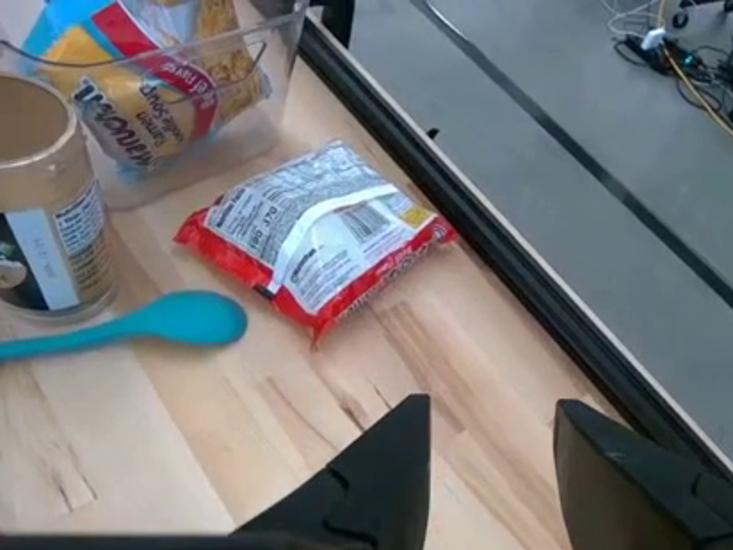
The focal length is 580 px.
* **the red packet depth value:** 32.9 cm.
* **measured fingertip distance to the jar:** 22.9 cm.
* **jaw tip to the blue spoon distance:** 27.9 cm.
